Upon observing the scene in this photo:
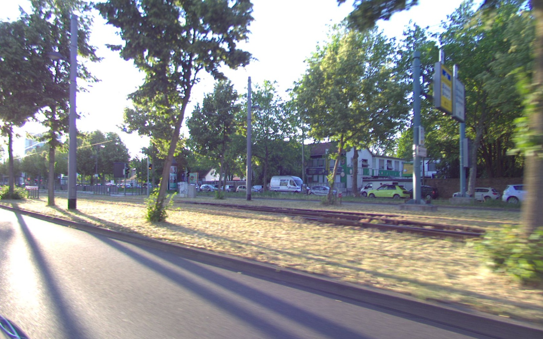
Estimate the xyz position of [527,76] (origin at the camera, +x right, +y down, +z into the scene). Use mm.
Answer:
(3317, -1163, 4188)

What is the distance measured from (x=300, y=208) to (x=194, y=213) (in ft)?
19.1

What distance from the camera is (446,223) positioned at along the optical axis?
9.94 meters

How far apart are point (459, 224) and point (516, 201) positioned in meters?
18.4

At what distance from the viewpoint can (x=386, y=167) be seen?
6901cm

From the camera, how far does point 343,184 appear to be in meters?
56.0

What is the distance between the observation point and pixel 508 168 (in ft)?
148

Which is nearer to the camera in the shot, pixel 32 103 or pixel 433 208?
pixel 433 208

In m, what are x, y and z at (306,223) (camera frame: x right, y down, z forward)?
(1.20, 1.82, 11.16)

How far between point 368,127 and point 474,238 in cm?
1166

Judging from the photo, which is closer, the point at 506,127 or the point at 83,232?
the point at 83,232

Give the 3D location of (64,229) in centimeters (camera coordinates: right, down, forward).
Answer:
(-637, 180, 1013)

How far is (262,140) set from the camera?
146 ft

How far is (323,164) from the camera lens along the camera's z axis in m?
59.6

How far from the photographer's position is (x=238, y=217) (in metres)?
12.1

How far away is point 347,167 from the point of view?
56.6 meters

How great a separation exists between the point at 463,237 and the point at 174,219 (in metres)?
8.87

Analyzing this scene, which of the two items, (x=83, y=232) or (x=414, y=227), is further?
(x=414, y=227)

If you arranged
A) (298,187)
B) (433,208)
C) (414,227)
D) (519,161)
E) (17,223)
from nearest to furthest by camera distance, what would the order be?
(414,227), (17,223), (433,208), (298,187), (519,161)

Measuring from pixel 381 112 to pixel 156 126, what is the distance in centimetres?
2034

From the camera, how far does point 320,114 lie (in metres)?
19.7

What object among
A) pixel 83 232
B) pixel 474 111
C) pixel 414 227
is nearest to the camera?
pixel 83 232

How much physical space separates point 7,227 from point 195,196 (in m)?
17.1
